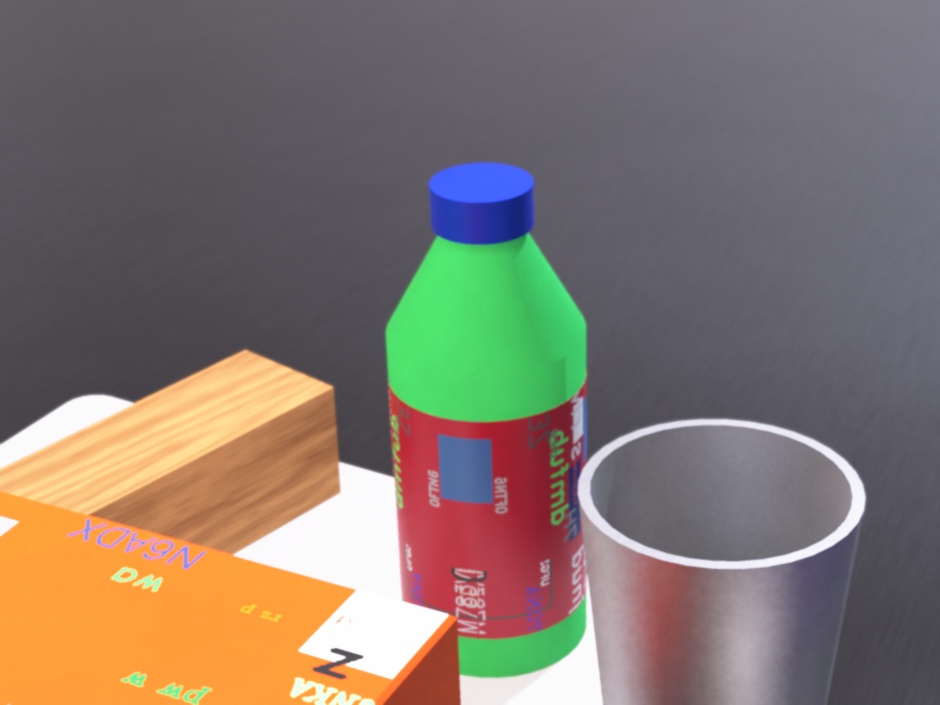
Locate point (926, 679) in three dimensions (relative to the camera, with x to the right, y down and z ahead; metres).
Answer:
(0.141, 0.101, 0.575)

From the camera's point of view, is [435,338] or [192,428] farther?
[192,428]

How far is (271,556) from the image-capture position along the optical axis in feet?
2.12

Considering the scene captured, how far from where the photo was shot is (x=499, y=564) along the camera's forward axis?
561mm

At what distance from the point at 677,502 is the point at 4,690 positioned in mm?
261

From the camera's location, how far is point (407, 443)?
0.56 m

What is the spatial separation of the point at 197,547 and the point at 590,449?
417 mm

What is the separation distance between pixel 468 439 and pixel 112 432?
15.5 cm

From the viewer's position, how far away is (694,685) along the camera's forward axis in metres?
0.45

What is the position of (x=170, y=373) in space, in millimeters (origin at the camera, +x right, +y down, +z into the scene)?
(-125, 9, 772)

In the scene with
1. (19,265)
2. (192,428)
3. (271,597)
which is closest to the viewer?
(271,597)

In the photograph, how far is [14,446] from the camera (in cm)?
72.0

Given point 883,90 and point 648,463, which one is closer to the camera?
point 648,463

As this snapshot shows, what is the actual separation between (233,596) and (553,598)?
0.30 meters

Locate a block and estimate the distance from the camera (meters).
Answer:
[198,457], 0.620 meters

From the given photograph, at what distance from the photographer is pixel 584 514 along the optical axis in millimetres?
455

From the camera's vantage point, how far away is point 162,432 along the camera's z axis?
636mm

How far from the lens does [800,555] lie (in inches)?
17.10
